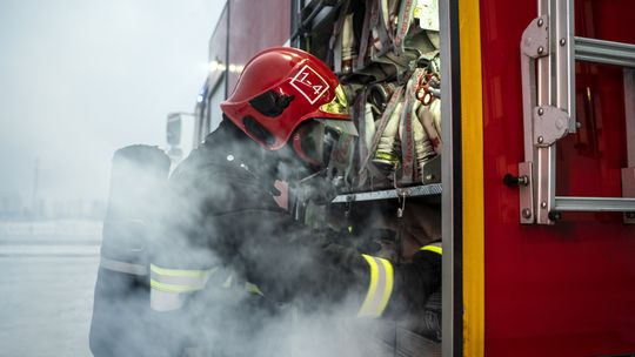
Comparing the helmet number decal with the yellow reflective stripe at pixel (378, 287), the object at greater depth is the helmet number decal.
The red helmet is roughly 0.23 m across.
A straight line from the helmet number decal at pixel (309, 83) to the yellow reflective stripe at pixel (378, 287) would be 0.55 m long.
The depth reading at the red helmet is 1.57 m.
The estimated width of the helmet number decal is 0.08 m.
